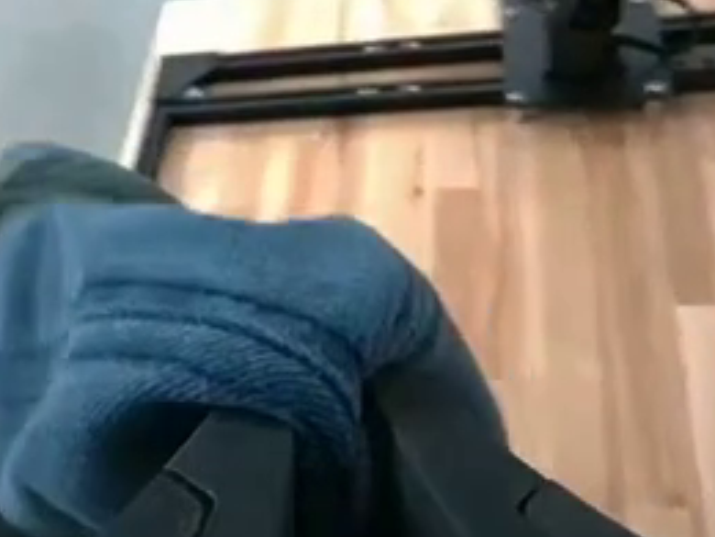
### Tell me: pixel (507, 59) or pixel (482, 296), which is nearer the camera?
Pixel (482, 296)

### What distance separates pixel (394, 199) from the camera?
29 inches

### Judging from the image, how far is pixel (367, 326) from pixel (394, 199)?
26 inches

### Please give distance of pixel (482, 296) from pixel (169, 428).
23 inches

### Camera-to-pixel (653, 78) range?
30 inches

### is the camera less than 2 inches away from pixel (169, 428)
Write 1 for yes and 0 for no.
0

